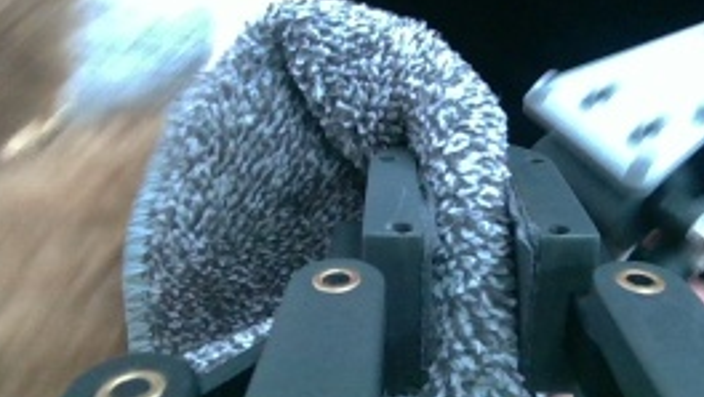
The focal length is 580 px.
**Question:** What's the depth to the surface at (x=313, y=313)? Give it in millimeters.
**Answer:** Approximately 69 millimeters.

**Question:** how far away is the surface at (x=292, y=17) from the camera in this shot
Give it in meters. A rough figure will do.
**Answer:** The surface at (x=292, y=17) sits about 0.13 meters away.

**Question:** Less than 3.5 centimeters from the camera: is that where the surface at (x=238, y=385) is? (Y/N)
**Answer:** N.

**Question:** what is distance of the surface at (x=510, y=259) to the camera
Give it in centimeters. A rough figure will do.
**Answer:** Somewhere near 9 centimeters.

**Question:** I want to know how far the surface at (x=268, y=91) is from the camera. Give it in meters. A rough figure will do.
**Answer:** 0.13 meters.

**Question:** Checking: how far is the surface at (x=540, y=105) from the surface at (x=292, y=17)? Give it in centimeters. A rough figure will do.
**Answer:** approx 9 centimeters

